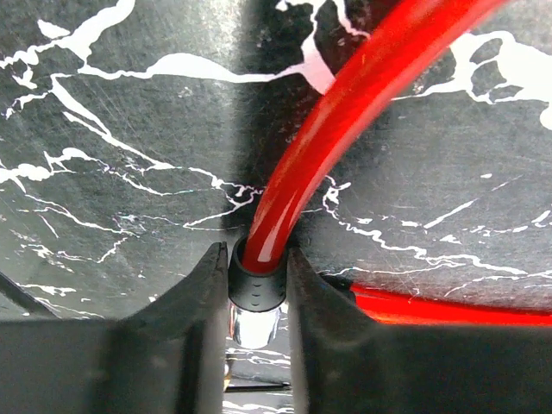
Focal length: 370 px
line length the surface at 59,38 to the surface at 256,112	5.4 cm.
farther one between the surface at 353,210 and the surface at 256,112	The surface at 353,210.
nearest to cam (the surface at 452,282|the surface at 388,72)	The surface at 388,72.
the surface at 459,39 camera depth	8.0 cm.
